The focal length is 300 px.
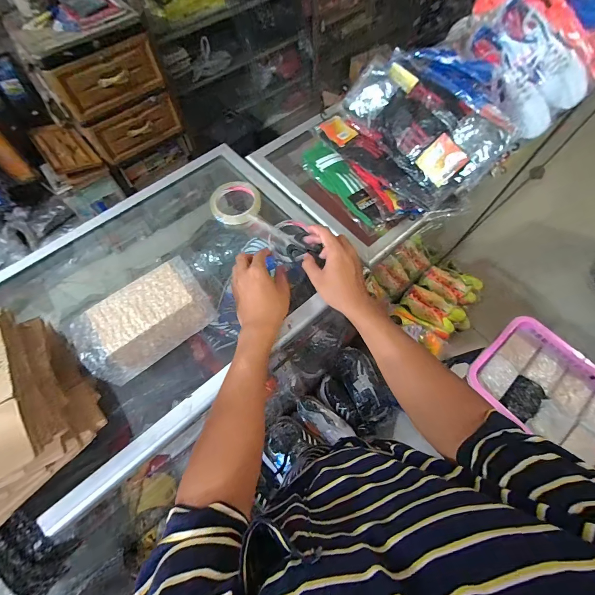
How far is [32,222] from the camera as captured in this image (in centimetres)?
152.8

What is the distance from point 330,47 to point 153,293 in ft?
7.63

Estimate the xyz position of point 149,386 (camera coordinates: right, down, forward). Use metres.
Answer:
(-0.272, 0.164, 0.553)

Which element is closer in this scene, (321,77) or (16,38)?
(16,38)

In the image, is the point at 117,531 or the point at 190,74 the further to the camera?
the point at 190,74

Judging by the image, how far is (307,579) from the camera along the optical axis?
237 mm

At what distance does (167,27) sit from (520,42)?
1.46m

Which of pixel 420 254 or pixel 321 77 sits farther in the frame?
pixel 321 77

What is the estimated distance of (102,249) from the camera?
2.02m

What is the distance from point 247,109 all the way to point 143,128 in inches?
29.06

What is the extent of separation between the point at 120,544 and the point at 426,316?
53.81 inches

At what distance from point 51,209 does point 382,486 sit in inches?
77.98

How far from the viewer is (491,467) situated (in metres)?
0.32

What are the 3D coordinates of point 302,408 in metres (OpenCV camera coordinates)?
(0.020, 0.422, 1.142)

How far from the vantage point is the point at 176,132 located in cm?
151.3

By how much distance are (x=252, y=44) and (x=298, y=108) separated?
0.50m

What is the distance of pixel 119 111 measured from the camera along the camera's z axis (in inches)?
51.63

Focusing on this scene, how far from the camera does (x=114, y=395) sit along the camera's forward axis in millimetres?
538

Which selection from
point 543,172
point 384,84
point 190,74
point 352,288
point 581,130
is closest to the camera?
point 352,288

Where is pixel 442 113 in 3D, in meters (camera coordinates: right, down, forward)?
(0.260, -0.330, 0.539)

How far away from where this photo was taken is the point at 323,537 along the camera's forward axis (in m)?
0.28

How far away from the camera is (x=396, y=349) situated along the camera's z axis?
0.44 meters

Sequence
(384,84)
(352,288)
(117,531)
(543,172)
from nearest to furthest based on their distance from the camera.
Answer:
(352,288) < (384,84) < (117,531) < (543,172)
